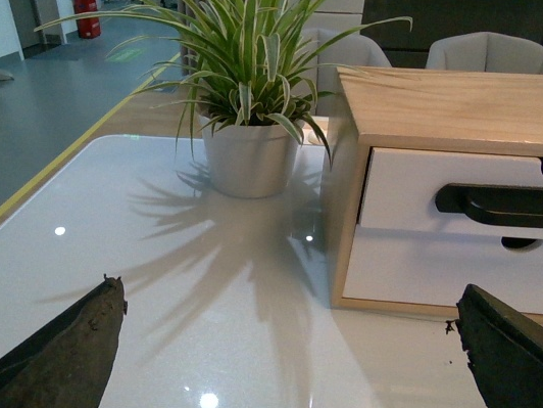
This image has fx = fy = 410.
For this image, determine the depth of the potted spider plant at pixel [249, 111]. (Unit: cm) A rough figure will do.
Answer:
55 cm
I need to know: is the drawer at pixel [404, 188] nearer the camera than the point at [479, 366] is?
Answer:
nope
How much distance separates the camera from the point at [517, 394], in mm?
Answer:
81 mm
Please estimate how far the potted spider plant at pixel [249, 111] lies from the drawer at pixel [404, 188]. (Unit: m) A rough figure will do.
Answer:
0.26 m
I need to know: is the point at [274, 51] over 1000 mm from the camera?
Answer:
nope
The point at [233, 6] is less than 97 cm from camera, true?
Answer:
yep
